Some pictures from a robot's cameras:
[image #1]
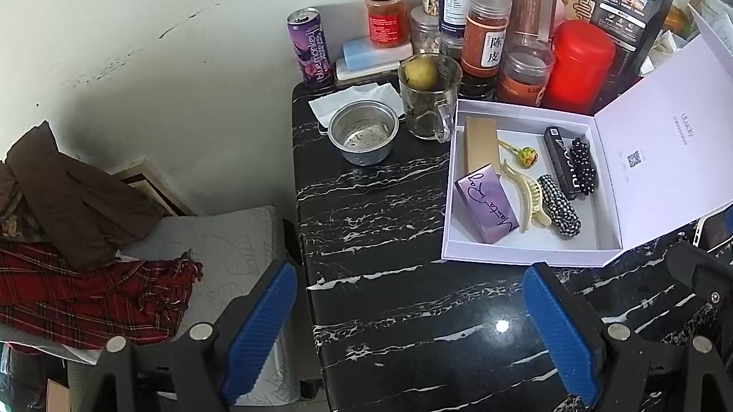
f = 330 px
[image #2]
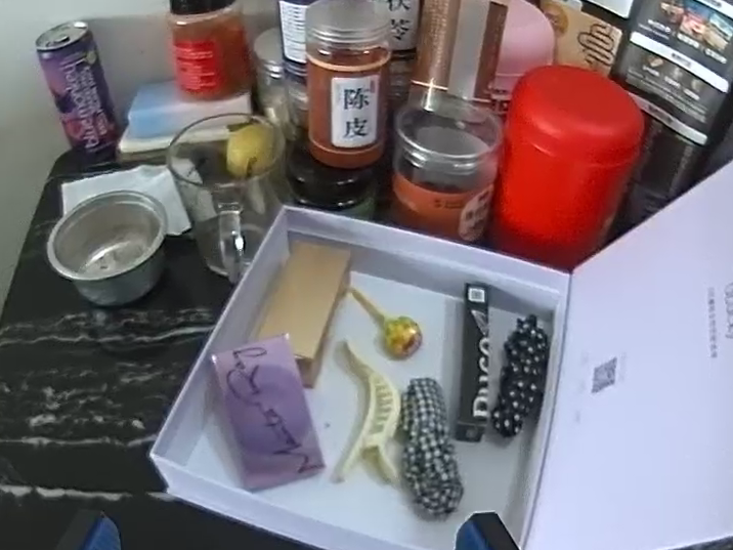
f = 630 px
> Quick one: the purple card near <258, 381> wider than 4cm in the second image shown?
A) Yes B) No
A
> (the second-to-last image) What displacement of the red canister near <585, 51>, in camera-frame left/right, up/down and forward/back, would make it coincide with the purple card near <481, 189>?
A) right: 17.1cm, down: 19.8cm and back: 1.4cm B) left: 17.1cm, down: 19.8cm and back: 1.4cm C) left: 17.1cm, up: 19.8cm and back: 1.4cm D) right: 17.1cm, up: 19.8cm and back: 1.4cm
B
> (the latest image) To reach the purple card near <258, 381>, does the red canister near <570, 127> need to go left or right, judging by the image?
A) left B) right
A
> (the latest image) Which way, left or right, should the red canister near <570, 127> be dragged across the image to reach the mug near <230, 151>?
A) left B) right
A
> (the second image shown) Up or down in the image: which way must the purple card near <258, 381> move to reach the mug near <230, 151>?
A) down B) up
B
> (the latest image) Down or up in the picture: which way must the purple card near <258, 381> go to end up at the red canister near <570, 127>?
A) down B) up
B
